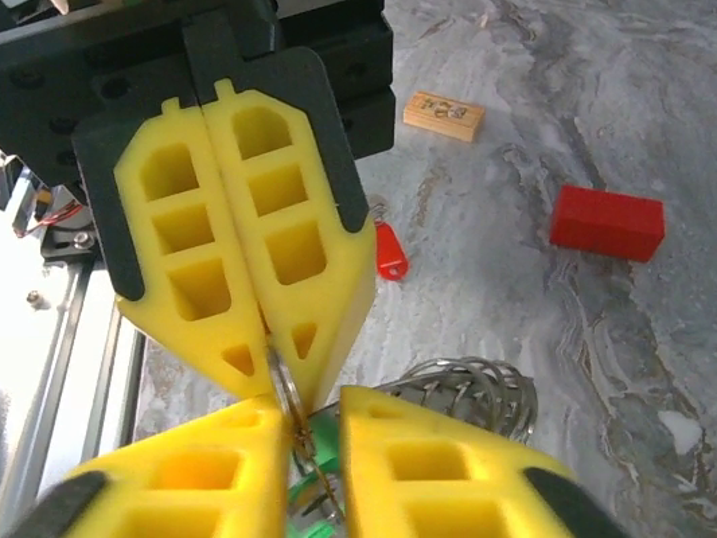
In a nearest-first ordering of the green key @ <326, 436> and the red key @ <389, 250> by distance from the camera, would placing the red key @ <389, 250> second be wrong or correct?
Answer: correct
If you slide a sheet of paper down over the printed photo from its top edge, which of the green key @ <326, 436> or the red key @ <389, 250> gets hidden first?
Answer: the red key
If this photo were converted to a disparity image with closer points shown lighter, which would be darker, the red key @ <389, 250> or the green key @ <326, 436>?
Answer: the red key
